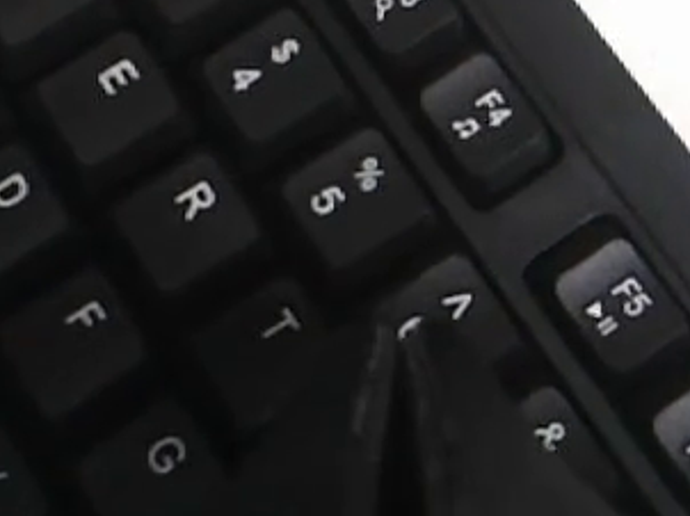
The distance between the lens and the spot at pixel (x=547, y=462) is 3.4 in.
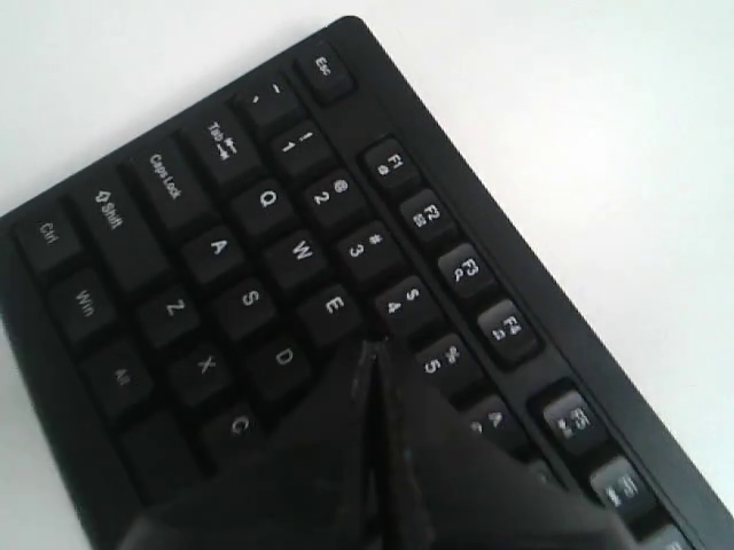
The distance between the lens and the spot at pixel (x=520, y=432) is 5.6 in.
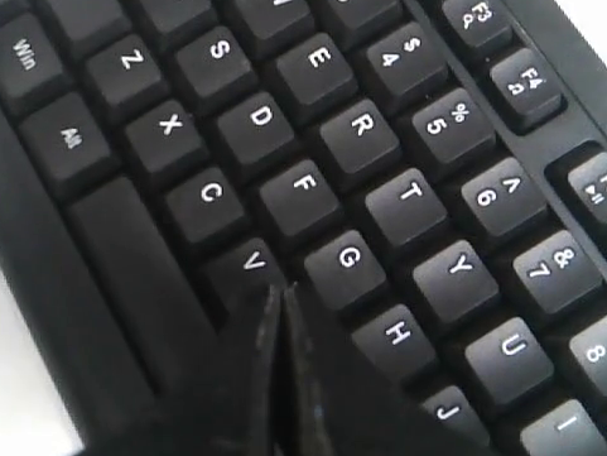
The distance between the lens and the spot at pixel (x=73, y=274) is 5.5 in.
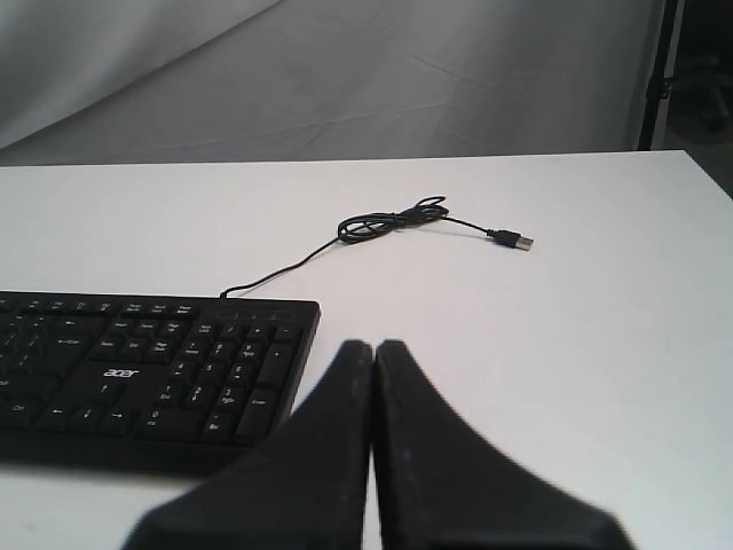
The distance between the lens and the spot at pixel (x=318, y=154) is 45.5 in.
